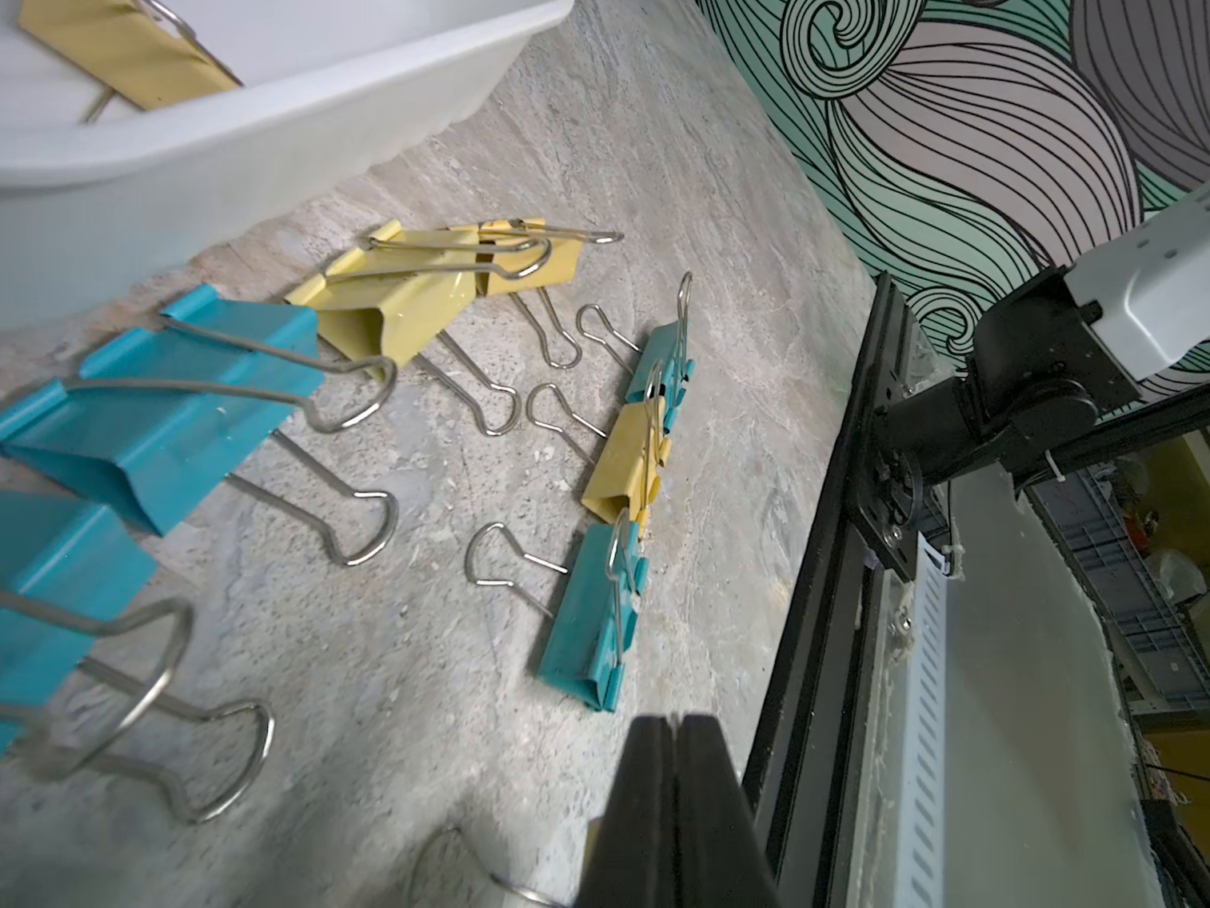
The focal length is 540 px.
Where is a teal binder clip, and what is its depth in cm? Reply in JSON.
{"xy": [147, 430], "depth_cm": 10.2}
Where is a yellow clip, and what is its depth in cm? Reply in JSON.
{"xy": [83, 16], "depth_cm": 12.5}
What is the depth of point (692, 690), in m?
0.199
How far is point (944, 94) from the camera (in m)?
0.545
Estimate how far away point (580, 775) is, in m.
0.158
